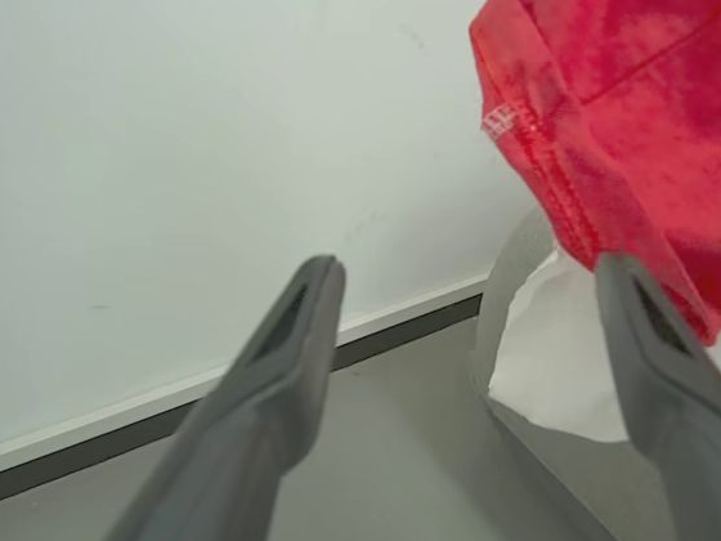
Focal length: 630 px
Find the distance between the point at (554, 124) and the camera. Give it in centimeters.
Roughly 14.6 centimeters

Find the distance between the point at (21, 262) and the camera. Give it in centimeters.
Roughly 62.2 centimeters

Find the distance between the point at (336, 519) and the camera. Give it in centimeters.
Roughly 70.2 centimeters

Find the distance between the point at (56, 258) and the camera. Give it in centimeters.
Roughly 63.6 centimeters

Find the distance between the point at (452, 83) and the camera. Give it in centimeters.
Roughly 74.1 centimeters

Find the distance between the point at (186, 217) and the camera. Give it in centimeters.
Roughly 67.5 centimeters

